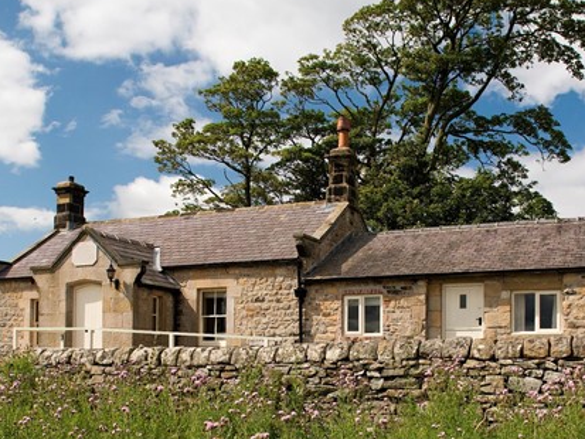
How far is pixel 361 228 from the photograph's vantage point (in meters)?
23.4

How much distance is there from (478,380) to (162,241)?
13904 millimetres

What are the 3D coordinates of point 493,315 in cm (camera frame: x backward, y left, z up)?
(-1744, -455, -216)

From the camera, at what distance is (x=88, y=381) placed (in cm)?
1271

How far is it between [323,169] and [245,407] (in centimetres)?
2483

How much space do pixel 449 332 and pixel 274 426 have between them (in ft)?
31.3

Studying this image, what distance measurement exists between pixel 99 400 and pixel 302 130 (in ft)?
83.1

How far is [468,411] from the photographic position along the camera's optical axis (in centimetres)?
873

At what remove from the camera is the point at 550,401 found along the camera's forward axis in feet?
29.0

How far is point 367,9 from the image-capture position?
31504mm

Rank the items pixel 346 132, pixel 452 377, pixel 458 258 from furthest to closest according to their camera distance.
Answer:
pixel 346 132, pixel 458 258, pixel 452 377

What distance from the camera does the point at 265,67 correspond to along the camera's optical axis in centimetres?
3430

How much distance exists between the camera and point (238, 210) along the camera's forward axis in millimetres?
23500

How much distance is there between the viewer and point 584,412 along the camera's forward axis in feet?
26.4

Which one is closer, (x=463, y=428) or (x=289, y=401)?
(x=463, y=428)

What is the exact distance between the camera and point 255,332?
19590mm

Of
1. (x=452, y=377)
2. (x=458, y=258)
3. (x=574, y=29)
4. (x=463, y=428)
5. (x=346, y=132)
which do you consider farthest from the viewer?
(x=574, y=29)

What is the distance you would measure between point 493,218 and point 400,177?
12.3 ft

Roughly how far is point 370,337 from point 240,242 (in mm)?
4846

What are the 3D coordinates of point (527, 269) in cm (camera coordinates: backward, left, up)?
(-1699, -519, -111)

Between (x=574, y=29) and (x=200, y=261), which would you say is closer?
(x=200, y=261)

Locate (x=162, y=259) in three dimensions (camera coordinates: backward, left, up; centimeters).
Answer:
(-2146, 353, -110)
